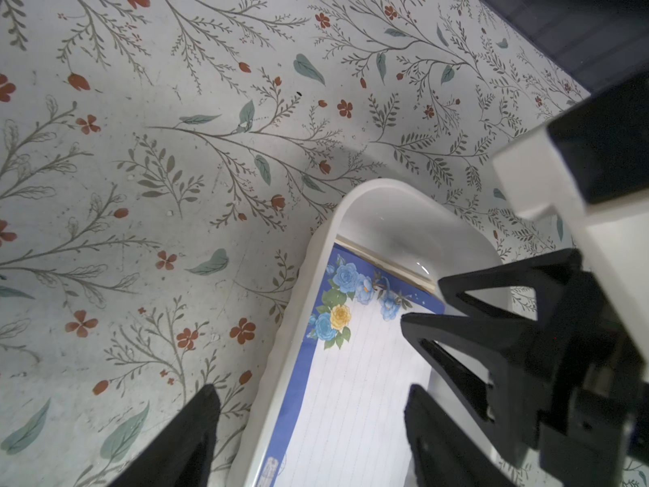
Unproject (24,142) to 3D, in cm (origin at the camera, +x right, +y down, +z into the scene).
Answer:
(-17.3, -5.5, 14.8)

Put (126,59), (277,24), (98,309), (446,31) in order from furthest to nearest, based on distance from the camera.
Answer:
(446,31), (277,24), (126,59), (98,309)

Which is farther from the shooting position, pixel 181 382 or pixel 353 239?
pixel 353 239

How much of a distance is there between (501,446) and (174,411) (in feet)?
0.581

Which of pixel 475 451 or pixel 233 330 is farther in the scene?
pixel 233 330

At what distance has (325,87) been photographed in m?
0.246

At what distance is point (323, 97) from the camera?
24.4 cm

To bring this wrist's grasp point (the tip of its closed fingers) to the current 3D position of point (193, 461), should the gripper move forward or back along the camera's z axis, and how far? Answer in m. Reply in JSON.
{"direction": "back", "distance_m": 0.019}

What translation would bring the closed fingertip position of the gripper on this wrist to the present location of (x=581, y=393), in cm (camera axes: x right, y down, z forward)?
(9.6, -0.1, 0.7)

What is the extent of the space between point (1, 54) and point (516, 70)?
1.710 ft

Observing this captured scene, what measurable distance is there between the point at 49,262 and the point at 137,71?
5.00 inches

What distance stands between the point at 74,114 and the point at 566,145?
242mm

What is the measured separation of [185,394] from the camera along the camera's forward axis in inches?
6.65

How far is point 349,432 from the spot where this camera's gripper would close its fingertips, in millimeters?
138

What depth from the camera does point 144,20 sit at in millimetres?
185

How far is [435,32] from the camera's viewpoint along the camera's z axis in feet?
1.056

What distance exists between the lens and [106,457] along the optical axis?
14.8 centimetres

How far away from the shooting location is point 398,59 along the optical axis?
29.0 cm

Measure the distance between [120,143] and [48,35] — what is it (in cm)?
7.2

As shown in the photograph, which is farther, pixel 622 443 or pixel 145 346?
pixel 145 346

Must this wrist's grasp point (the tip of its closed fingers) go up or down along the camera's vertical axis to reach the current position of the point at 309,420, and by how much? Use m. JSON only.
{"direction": "down", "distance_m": 0.064}

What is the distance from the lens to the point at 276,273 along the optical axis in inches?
8.05

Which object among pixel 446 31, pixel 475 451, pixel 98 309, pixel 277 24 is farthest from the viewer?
pixel 446 31

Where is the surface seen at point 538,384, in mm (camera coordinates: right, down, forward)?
(80, 50, 107)

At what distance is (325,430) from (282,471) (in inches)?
1.42

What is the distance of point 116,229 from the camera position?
162mm

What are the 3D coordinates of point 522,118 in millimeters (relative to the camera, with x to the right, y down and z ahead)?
(262, -156, 378)
